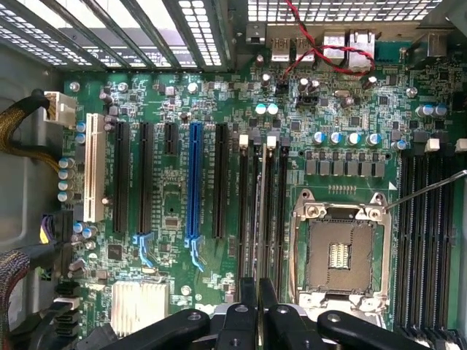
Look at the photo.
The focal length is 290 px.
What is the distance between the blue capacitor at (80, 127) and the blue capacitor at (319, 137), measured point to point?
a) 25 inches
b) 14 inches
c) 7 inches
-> c
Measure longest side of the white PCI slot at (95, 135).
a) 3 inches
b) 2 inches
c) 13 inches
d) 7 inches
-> a
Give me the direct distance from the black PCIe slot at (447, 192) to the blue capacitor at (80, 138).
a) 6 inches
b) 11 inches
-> b
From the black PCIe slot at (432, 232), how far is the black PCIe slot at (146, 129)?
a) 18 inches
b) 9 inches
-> b
